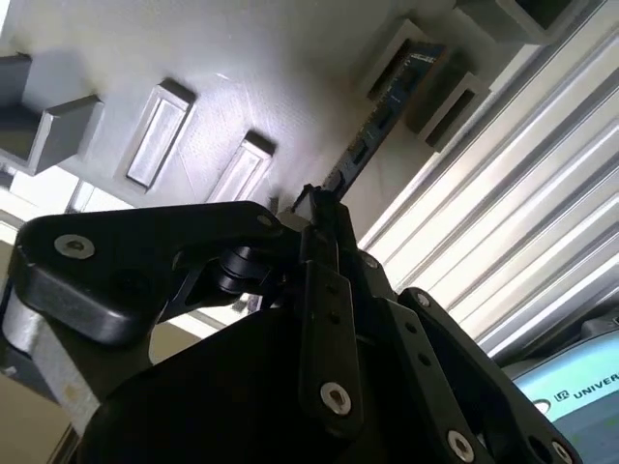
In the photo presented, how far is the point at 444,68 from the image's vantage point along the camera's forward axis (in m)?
0.187

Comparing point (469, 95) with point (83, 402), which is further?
point (469, 95)

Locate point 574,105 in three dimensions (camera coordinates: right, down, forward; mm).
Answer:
(142, -67, 202)

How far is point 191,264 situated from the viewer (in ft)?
0.305

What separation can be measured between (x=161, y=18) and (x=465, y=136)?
165 mm

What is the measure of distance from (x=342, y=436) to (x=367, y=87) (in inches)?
6.43

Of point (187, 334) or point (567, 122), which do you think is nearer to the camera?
point (567, 122)

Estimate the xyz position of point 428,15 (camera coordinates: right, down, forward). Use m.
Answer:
(0.056, -0.100, 0.175)

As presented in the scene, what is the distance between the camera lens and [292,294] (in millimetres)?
95

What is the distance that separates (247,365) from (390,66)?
15.5cm

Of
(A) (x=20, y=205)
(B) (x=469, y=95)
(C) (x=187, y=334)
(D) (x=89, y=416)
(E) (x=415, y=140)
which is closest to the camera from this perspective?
(D) (x=89, y=416)

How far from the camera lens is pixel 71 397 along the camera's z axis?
0.206 feet

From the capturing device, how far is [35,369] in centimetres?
7.3

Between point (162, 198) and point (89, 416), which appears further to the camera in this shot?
point (162, 198)

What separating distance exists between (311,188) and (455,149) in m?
0.100

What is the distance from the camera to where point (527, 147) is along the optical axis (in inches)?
8.39

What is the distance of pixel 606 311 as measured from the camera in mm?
270

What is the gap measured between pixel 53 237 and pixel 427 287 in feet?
0.756

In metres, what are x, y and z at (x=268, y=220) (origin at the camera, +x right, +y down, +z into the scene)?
(-0.012, -0.003, 0.116)

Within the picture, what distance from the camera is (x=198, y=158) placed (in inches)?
8.09

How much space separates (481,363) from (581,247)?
0.205m

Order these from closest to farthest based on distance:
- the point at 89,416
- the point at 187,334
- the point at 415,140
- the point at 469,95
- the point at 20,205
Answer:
the point at 89,416
the point at 469,95
the point at 415,140
the point at 20,205
the point at 187,334

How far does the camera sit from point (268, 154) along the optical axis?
0.645 ft
